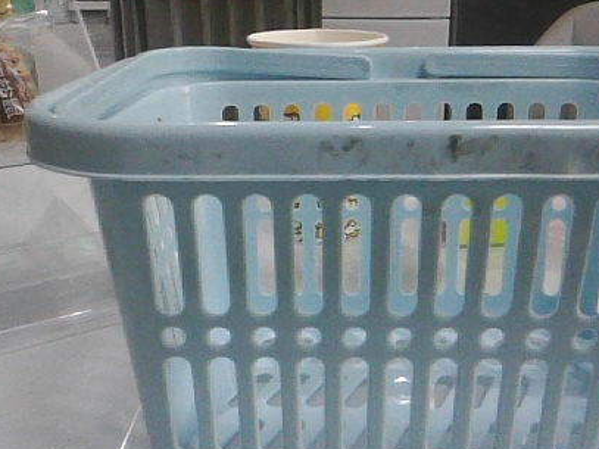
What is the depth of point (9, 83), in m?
0.534
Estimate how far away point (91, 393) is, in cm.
43.0
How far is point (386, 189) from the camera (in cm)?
27.2
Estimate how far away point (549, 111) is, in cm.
45.0
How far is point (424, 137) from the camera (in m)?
0.244
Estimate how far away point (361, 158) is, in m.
0.248
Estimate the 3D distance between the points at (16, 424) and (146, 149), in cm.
22.9
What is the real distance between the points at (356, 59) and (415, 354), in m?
0.223
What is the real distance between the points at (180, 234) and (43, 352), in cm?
24.1
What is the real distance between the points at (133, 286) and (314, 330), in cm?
7.7
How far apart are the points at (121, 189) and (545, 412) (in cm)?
20.2
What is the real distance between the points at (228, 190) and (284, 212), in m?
0.023
